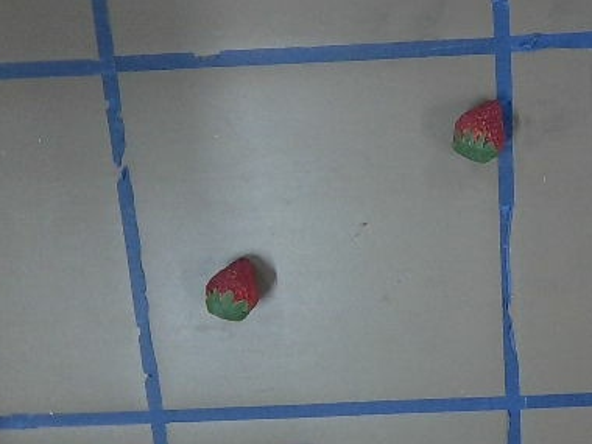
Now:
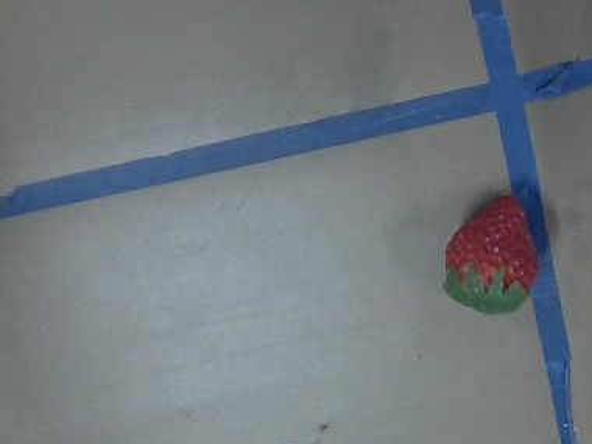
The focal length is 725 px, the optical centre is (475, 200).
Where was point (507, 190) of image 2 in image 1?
[494, 98]
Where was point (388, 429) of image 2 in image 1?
[401, 232]
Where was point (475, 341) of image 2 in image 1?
[461, 186]
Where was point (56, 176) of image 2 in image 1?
[244, 48]
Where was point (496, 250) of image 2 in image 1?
[483, 123]
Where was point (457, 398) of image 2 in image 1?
[445, 219]
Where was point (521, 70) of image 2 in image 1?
[512, 34]
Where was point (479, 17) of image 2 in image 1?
[494, 1]
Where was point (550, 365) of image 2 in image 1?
[501, 207]
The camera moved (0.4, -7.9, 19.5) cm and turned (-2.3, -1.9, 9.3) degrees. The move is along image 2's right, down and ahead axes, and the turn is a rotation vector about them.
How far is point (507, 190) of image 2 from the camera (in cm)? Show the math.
In image 1: (494, 98)
Lens distortion: small
Without the rotation = (494, 98) rotated by (2.3, 1.9, -9.3) degrees = (499, 64)
Disparity in y = 64 − 190 = -126 px
Pixels from centre = 64 − 200 = -136 px
Depth = (focal length × move down − pixels from centre × move ahead) / disparity = (725 × (-7.9) − (-136) × 19.5) / (-126) = (-5727.5 − (-2652)) / (-126) = -3075.5 / (-126) = 24.4 cm
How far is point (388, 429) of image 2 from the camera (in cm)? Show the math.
In image 1: (401, 232)
Lens distortion: small
Without the rotation = (401, 232) rotated by (2.3, 1.9, -9.3) degrees = (429, 212)
Disparity in y = 212 − 429 = -217 px
Pixels from centre = 212 − 200 = 12 px
Depth = (focal length × move down − pixels from centre × move ahead) / disparity = (725 × (-7.9) − 12 × 19.5) / (-217) = (-5727.5 − 234) / (-217) = -5961.5 / (-217) = 27.5 cm
